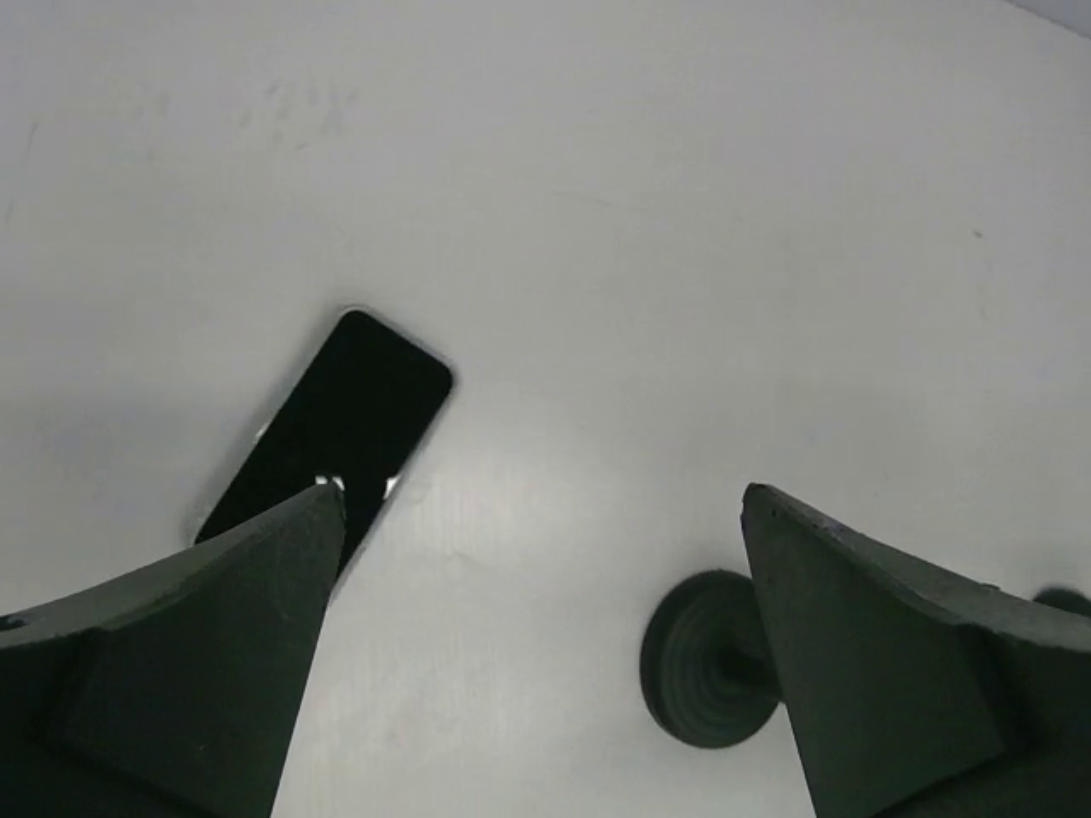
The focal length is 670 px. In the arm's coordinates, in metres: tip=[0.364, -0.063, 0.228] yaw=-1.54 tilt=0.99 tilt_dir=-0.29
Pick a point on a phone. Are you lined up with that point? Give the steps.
Phone: pixel (333, 435)
Where the gripper would land if it went straight down: (363, 465)
Error right in the picture ≈ -0.015 m
Error up in the picture ≈ 0.016 m
Picture right, in the arm's axes = (cos(yaw), sin(yaw)) = (cos(-1.54), sin(-1.54)) = (0.031, -1.000)
Picture up, in the arm's axes = (-sin(yaw), cos(yaw)) = (1.000, 0.031)
Move = error right × picture right + error up × picture up = -0.015 × (0.031, -1.000) + 0.016 × (1.000, 0.031) = (0.016, 0.015) m
Target = tip + move = (0.364, -0.063) + (0.016, 0.015) = (0.380, -0.048) m
Length of the move = √(0.016² + 0.015²) = 0.022 m
Lined up (within 0.02 m)? 0.022 ≥ 0.02, so no
